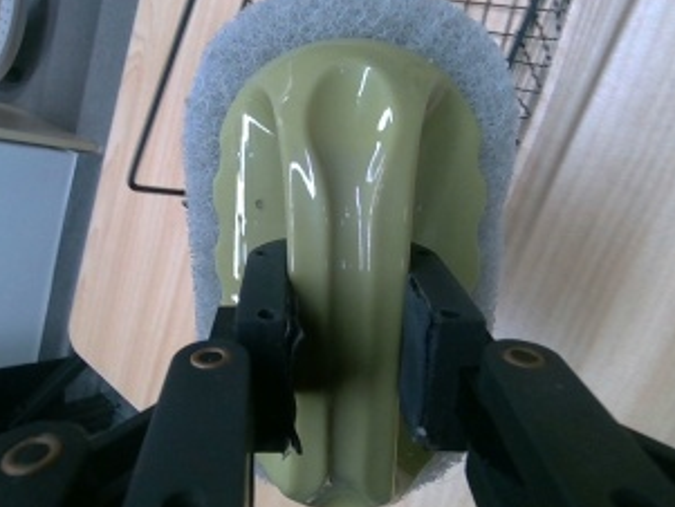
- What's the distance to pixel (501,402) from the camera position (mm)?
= 66
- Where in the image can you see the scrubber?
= (353,198)
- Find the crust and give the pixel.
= not found
